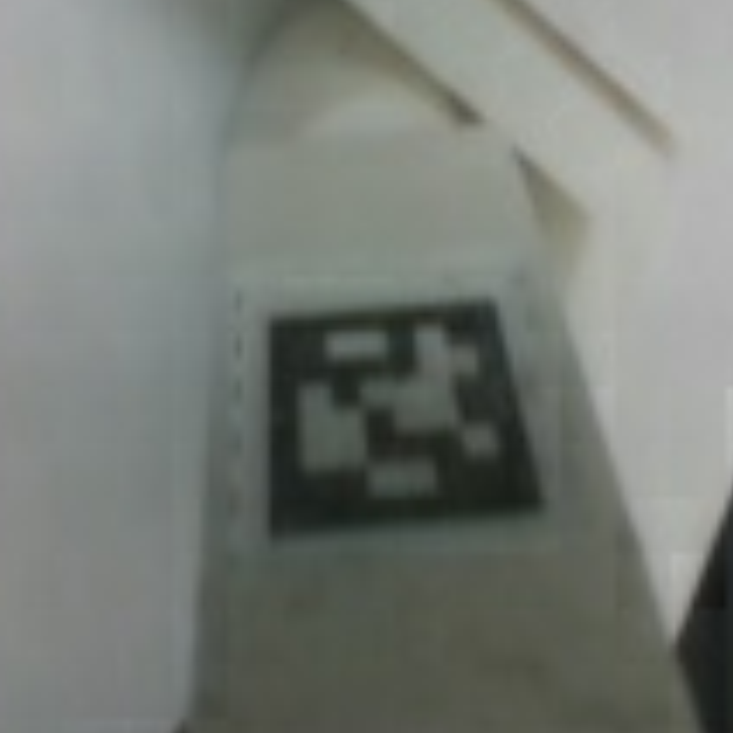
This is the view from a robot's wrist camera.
Operator: depth of the spot at pixel [107, 134]
1. 13.9 cm
2. 19.6 cm
Robot: 1
Operator: Which object, the spot at pixel [653, 183] or the spot at pixel [141, 397], has more distance to the camera?
1. the spot at pixel [141, 397]
2. the spot at pixel [653, 183]
Robot: 1
Operator: I want to know how far the spot at pixel [134, 224] is from the camera.
1. 24.3 cm
2. 14.2 cm
3. 41.5 cm
Robot: 2
Operator: Depth of the spot at pixel [190, 24] from the viewer?
1. 13.7 cm
2. 49.4 cm
3. 26.0 cm
4. 7.2 cm
Robot: 1
